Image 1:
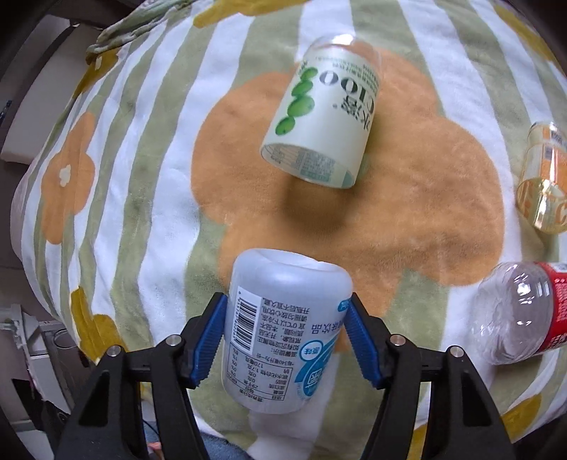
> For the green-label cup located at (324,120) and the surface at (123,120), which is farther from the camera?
The surface at (123,120).
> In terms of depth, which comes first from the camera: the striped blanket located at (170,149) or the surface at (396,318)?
The surface at (396,318).
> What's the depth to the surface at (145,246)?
About 20.1 cm.
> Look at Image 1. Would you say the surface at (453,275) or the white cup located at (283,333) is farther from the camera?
The surface at (453,275).
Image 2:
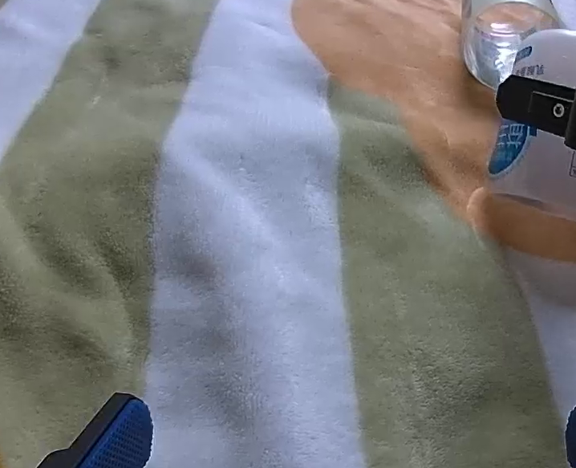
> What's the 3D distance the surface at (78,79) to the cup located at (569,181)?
About 21.4 cm.
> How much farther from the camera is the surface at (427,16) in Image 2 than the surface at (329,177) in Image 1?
16.6 cm.
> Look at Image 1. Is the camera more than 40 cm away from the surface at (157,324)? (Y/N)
N.
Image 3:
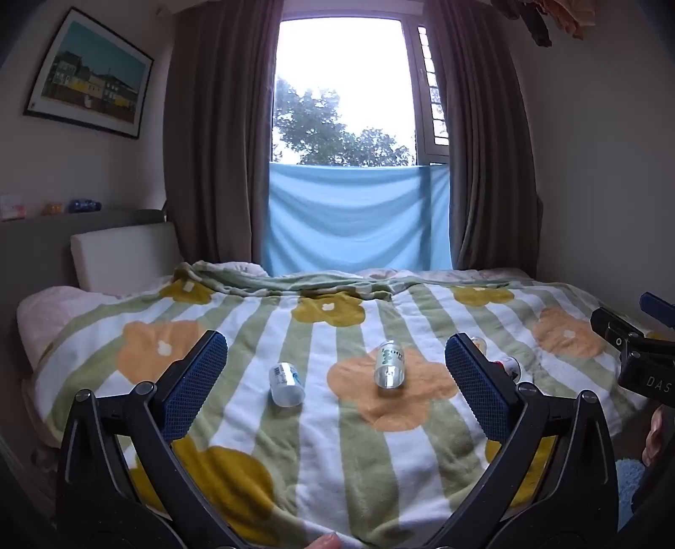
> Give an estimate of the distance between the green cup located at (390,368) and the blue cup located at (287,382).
About 19.8 cm.
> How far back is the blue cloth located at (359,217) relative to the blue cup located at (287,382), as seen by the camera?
About 98.9 cm.
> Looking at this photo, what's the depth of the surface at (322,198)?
About 138.4 cm.
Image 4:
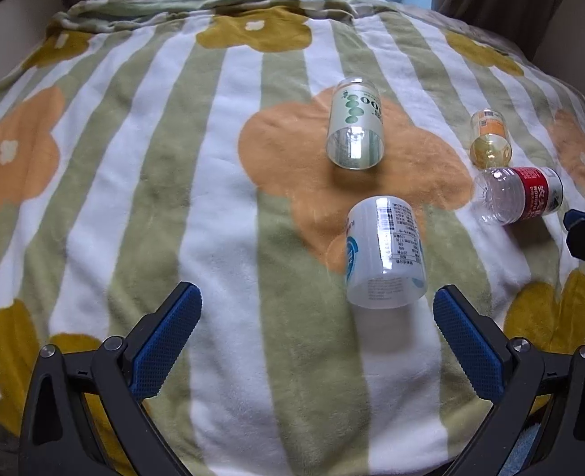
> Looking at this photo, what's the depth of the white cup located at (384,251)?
About 18.0 cm.
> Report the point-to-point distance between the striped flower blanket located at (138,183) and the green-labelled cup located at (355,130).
About 23.5 cm.
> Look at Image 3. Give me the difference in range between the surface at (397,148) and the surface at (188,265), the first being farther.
About 49.5 cm.
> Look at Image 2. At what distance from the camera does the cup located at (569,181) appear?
About 16.3 cm.
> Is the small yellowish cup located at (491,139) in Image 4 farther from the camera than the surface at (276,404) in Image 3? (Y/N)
N.
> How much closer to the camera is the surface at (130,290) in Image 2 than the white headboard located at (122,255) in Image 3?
61.1 cm.
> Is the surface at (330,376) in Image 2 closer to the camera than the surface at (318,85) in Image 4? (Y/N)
Y.
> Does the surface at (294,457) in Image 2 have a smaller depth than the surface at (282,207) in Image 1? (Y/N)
Y.
